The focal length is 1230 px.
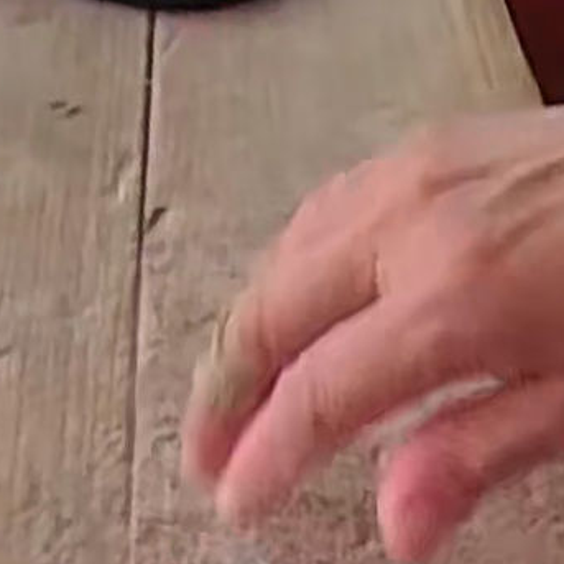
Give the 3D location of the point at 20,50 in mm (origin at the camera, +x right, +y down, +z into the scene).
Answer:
(-102, -90, 478)

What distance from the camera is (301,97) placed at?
0.456 metres

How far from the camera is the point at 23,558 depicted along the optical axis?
0.311 meters

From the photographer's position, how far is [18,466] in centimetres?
33.2

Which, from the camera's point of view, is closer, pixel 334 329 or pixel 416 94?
pixel 334 329

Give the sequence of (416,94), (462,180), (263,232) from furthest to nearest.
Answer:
(416,94), (263,232), (462,180)

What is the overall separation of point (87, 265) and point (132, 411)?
0.063m

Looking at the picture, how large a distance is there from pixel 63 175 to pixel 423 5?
7.01 inches

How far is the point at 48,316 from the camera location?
0.377m

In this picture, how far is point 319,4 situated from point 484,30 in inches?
2.68

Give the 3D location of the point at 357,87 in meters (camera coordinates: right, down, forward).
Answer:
(0.028, -0.072, 0.462)

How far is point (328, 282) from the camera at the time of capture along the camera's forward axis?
27.3cm

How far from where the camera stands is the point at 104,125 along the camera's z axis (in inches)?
17.66

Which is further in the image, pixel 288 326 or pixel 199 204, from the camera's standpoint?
pixel 199 204

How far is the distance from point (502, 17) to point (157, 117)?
0.512 ft

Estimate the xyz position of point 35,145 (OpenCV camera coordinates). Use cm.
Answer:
(-8.8, -4.8, 43.6)

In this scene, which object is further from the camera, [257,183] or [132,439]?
[257,183]

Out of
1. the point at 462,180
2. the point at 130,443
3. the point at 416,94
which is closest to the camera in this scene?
the point at 462,180

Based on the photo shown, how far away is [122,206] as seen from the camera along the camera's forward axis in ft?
1.366

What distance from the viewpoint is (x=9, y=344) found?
36.6 centimetres

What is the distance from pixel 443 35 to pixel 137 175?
0.148 metres

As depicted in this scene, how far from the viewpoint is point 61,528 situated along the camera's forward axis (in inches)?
12.55

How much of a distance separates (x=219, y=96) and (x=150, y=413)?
15.7 cm
